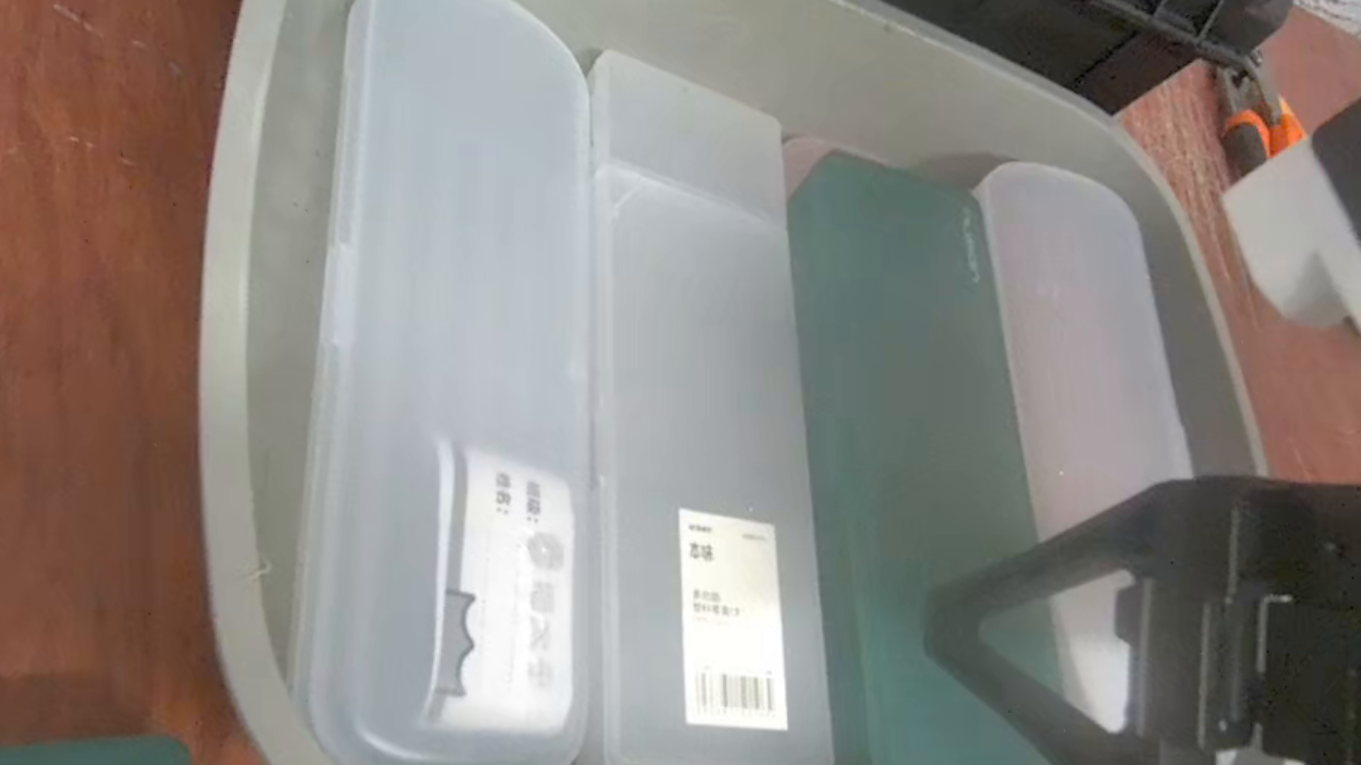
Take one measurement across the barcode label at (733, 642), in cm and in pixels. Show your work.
Physical size ≈ 5.5 cm
Edge pixels: (729, 517), (736, 728)
Size in pixels = √((736 − 729)² + (728 − 517)²) = 211 px
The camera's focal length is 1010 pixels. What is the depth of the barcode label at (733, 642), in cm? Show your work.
Depth = focal length × physical size / size in pixels = 1010 × 5.5 / 211 = 26.3 cm
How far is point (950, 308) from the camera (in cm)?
33.1
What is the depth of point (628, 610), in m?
0.263
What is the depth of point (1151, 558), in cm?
22.5
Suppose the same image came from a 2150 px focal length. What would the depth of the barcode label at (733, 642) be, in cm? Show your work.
Depth = focal length × physical size / size in pixels = 2150 × 5.5 / 211 = 56.0 cm
